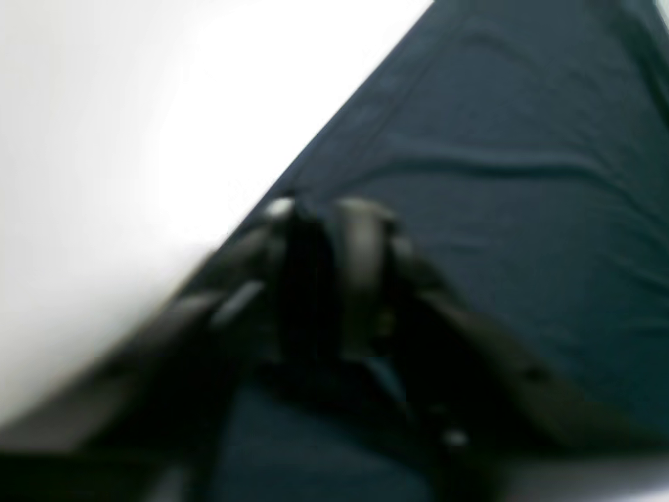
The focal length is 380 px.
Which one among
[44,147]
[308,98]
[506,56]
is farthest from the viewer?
[506,56]

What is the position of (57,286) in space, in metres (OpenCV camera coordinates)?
(-0.104, 0.013, 0.139)

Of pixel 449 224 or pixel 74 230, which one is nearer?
pixel 74 230

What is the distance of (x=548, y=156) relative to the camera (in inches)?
11.48

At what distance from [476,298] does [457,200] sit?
0.205ft

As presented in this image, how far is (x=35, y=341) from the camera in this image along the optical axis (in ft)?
0.439

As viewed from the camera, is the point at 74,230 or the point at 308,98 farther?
the point at 308,98

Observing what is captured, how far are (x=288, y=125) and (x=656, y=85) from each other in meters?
0.424

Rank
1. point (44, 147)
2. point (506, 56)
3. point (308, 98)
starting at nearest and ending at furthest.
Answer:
point (44, 147)
point (308, 98)
point (506, 56)

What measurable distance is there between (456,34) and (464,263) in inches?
6.09

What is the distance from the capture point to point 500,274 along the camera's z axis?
25.3 cm

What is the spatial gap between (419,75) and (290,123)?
9.7 cm

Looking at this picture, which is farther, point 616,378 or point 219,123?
point 616,378

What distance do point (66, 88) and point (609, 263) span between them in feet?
1.263

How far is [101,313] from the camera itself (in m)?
0.145

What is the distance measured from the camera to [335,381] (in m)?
0.187

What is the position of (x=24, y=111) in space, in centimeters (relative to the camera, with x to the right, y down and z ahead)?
(-11.9, -5.3, 14.1)

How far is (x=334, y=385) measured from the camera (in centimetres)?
18.6

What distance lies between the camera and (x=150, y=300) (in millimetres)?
153

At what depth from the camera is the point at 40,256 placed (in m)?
0.138

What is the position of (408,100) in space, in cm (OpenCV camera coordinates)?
(4.5, -9.1, 23.0)

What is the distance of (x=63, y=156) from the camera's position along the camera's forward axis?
0.145 m

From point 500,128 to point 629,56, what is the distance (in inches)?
9.07
